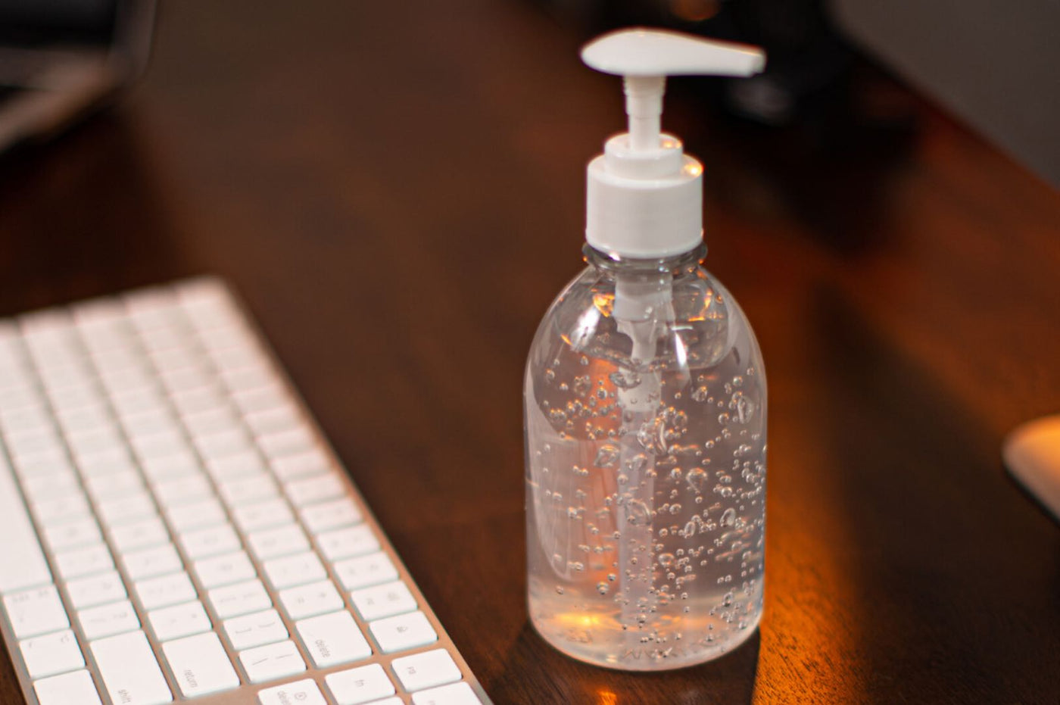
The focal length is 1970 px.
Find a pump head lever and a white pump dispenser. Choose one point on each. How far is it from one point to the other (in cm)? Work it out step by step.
Pump head lever: pixel (660, 63), depth ≈ 50.6 cm
White pump dispenser: pixel (646, 406), depth ≈ 54.7 cm
Gap across the image ≈ 8.9 cm
Depth gap = 54.7 − 50.6 = 4.1 cm
Distance = √(gap across the image² + depth gap²) = √(8.9² + 4.1²) = 9.8 cm
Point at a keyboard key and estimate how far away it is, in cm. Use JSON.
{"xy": [201, 665], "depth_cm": 55.8}
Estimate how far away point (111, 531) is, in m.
0.63
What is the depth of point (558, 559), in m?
0.56
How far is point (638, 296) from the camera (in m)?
0.54
